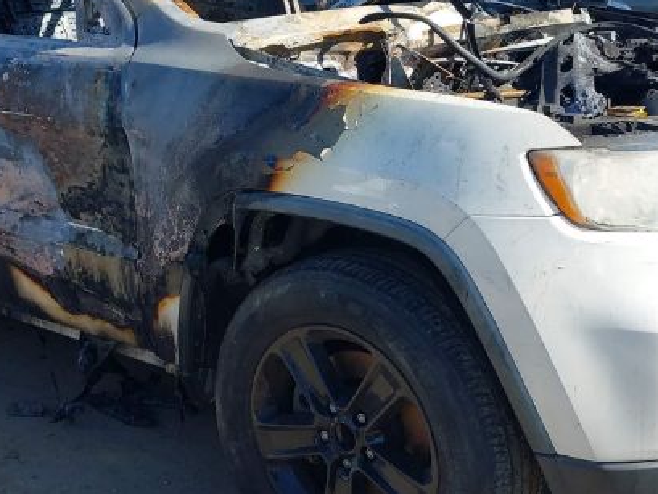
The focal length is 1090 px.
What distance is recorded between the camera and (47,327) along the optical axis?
3634mm

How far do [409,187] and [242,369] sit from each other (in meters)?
0.75

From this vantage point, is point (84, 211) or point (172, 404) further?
point (172, 404)

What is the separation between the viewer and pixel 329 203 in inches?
104

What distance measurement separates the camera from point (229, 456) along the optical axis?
9.99 feet

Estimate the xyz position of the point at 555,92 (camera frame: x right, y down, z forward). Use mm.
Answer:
(654, -446, 3135)

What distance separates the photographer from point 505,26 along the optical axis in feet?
12.5

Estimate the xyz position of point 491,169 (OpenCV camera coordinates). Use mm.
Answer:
(358, -171, 2406)

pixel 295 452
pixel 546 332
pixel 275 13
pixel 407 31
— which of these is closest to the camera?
pixel 546 332

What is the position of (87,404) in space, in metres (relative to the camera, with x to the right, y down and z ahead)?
(-0.87, 0.57, 3.99)

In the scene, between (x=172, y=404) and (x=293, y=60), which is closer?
(x=293, y=60)

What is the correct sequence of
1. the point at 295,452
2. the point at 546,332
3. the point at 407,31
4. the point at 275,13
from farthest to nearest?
1. the point at 275,13
2. the point at 407,31
3. the point at 295,452
4. the point at 546,332

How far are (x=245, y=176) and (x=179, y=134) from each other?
27 cm

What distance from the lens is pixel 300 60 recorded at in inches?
124

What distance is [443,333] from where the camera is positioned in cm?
248

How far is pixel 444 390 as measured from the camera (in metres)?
2.47

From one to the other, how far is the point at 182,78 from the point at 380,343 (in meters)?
0.94

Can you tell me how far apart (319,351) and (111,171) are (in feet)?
2.80

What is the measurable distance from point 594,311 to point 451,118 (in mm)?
546

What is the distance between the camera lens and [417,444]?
271 centimetres

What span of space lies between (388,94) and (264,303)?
0.63 m

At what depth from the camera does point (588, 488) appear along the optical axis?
2.40m
